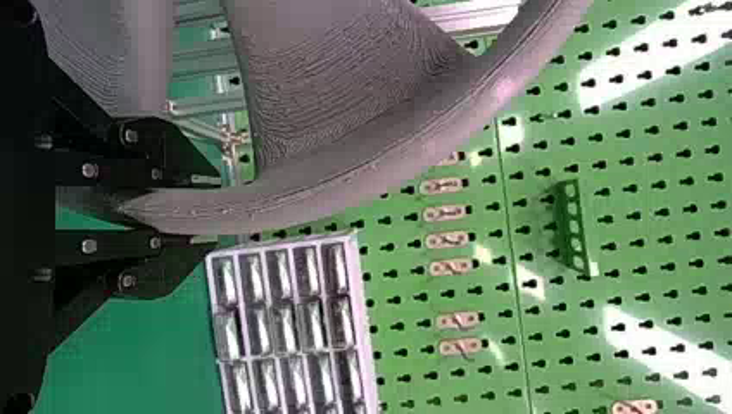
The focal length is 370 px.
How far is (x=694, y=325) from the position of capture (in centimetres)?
67.3

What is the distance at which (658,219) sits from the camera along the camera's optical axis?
0.669 m

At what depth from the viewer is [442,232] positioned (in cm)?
68.6

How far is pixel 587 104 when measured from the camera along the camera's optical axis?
66.3cm

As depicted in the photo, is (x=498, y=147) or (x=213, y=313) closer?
(x=213, y=313)

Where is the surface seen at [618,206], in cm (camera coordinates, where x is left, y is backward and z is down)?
(-45.6, -67.1, -0.8)

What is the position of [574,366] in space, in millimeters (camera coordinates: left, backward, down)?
(-383, -687, 291)

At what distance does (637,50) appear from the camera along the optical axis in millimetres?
662

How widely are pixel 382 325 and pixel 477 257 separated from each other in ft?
0.712

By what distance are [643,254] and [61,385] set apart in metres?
0.848

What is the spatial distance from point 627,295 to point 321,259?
566mm

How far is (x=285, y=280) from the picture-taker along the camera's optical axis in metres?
0.548

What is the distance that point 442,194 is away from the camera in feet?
2.240

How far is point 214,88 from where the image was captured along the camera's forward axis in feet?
2.210

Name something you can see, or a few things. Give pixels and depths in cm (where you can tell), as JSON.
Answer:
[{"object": "wheel", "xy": [344, 176]}, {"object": "stand", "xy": [228, 142], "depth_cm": 68.8}]

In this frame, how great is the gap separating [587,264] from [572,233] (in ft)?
0.184

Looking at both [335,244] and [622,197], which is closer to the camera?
[335,244]
